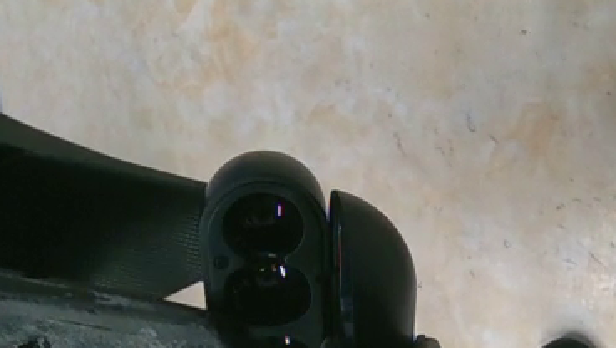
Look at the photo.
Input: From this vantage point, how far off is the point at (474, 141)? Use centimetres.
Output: 26.9
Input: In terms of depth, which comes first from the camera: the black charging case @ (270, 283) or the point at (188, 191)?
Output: black charging case @ (270, 283)
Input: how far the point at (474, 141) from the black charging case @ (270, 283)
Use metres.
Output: 0.152
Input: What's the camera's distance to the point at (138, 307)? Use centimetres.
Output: 13.7
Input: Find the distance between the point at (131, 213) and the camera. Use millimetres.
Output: 182
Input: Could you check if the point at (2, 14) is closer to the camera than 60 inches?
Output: Yep.
